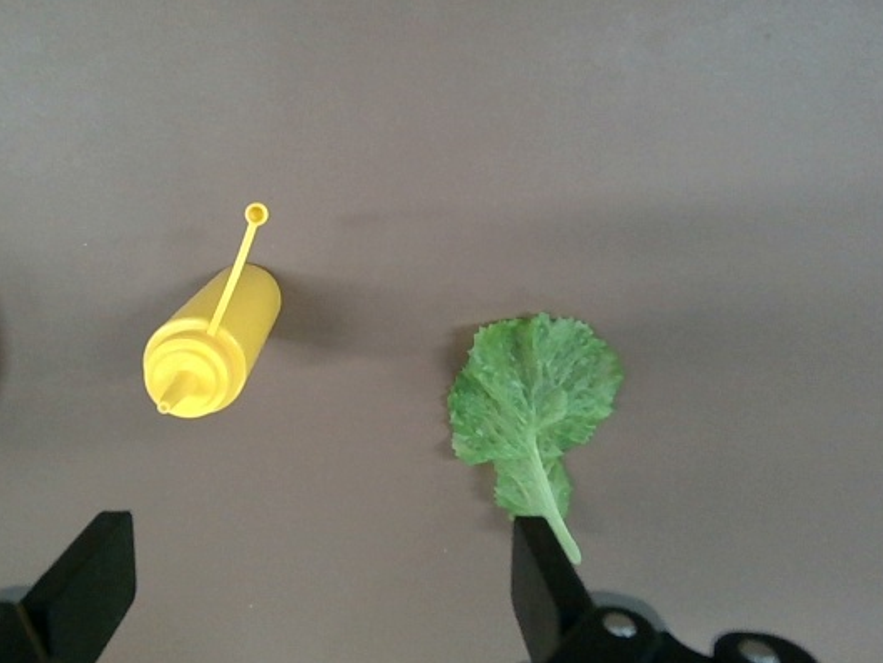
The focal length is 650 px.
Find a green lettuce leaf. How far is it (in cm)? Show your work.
Location: (531, 393)
Opposite edges: (506, 510), (551, 318)
Apparent size = sqrt((551 - 506)**2 + (510 - 318)**2) = 197 px
Actual size ~ 13.8 cm
Depth = focal length * actual size / apparent size = 650 * 13.8 / 197 = 45.5 cm
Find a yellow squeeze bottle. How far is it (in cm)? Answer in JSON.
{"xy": [202, 354], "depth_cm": 28.5}
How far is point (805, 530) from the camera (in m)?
0.482
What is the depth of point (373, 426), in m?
0.455
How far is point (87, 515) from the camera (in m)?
0.466
